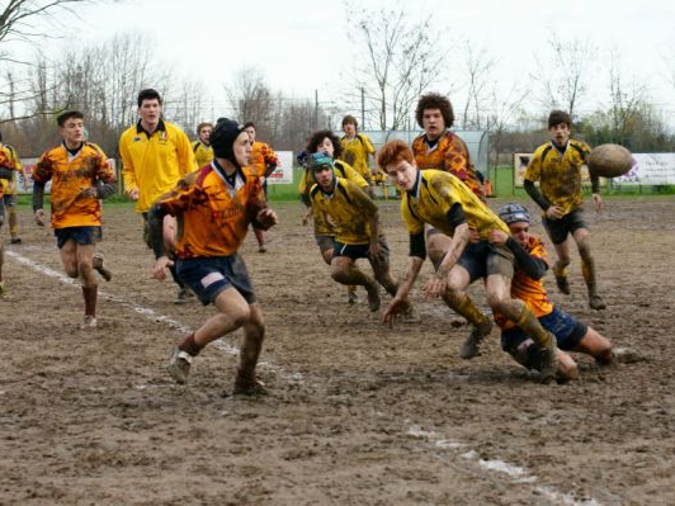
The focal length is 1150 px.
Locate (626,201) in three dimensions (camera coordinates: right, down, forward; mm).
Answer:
(8807, -1587, 35149)

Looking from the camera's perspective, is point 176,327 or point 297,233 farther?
point 297,233

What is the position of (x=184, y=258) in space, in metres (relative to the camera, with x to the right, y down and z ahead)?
(-0.96, 0.03, 7.23)

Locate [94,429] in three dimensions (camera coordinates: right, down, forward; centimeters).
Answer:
(-136, 99, 646)

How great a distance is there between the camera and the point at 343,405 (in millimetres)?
7016

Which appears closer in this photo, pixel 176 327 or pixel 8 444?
pixel 8 444

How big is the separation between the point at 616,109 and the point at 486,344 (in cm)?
4062

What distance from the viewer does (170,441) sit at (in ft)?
20.0

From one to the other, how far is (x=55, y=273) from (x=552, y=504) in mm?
12000

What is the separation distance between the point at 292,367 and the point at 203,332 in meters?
1.50

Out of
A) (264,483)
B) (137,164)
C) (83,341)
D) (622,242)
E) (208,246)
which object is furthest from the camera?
(622,242)

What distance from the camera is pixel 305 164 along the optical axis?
11.6m

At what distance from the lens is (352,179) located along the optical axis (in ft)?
35.7

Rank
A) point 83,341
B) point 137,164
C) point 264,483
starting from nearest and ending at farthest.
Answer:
1. point 264,483
2. point 83,341
3. point 137,164

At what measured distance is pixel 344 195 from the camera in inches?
421

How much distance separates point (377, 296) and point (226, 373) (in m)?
3.27

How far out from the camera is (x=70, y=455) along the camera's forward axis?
583 centimetres

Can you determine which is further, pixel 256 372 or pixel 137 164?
pixel 137 164

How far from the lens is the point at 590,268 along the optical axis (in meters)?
11.6

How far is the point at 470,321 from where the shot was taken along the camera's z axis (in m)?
8.49

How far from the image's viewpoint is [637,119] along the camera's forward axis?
156ft

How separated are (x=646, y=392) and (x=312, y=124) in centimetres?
4575

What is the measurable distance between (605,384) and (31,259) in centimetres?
1260
